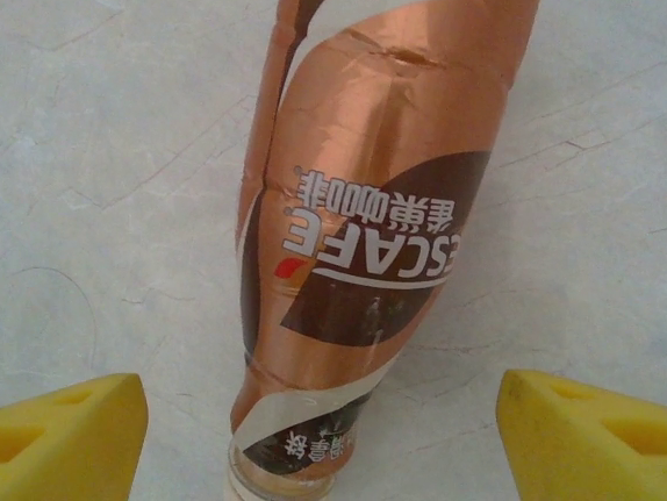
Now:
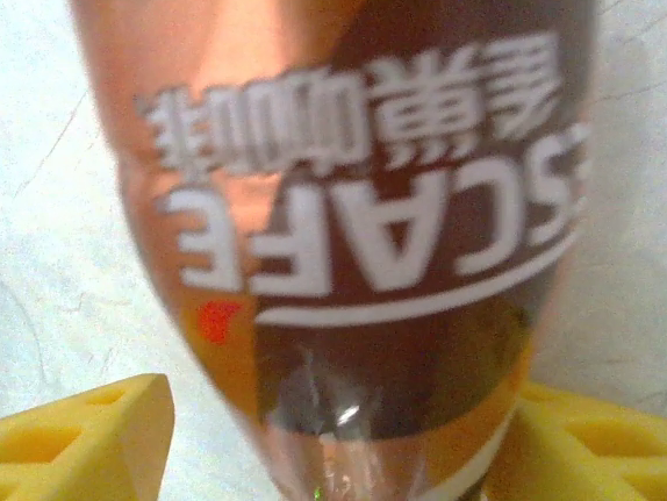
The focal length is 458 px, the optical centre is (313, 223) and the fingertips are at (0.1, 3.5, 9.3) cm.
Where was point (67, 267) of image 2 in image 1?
[140, 268]
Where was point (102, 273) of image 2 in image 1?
[173, 275]
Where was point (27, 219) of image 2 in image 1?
[112, 226]
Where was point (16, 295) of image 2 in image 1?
[81, 287]
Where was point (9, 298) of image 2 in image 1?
[74, 288]
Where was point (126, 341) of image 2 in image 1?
[181, 330]
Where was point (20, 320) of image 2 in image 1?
[79, 308]
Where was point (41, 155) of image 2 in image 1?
[139, 181]
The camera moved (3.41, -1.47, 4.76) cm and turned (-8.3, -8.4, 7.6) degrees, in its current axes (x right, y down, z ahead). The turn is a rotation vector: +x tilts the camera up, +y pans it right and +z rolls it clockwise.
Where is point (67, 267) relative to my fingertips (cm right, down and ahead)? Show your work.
Same point in image 1: (140, 268)
Lens distortion: small
With the camera's turn undone = (140, 268) rotated by (8.3, 8.4, -7.6) degrees = (217, 218)
Shift in x = 217 - 67 = 150 px
Pixels from centre = 217 - 313 = -96 px
Depth = (focal length × move right - pixels from centre × move ahead) / shift = (458 × 3.41 - (-96) × 4.76) / 150 = (1561.78 - (-456.96)) / 150 = 2018.74 / 150 = 13.5 cm
Right of the camera = (x - centre x) × depth / focal length = (67 - 313) × 13.5 / 458 = -7.3 cm
Down from the camera = (y - centre y) × depth / focal length = (267 - 223) × 13.5 / 458 = 1.3 cm
Offset = (right, down, depth) - fingertips = (-7.3, 1.3, 13.5) - (0.1, 3.5, 9.3) = (-7.4, -2.2, 4.2) cm
Would closing now pinch that exact spot? no
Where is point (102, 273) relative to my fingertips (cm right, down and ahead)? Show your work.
Same point in image 1: (173, 275)
Lens distortion: small
With the camera's turn undone = (173, 275) rotated by (8.3, 8.4, -7.6) degrees = (248, 221)
Shift in x = 248 - 102 = 146 px
Pixels from centre = 248 - 313 = -65 px
Depth = (focal length × move right - pixels from centre × move ahead) / shift = (458 × 3.41 - (-65) × 4.76) / 146 = (1561.78 - (-309.4)) / 146 = 1871.18 / 146 = 12.8 cm
Right of the camera = (x - centre x) × depth / focal length = (102 - 313) × 12.8 / 458 = -5.9 cm
Down from the camera = (y - centre y) × depth / focal length = (273 - 223) × 12.8 / 458 = 1.4 cm
Offset = (right, down, depth) - fingertips = (-5.9, 1.4, 12.8) - (0.1, 3.5, 9.3) = (-6.0, -2.1, 3.5) cm
Would closing now pinch that exact spot? no
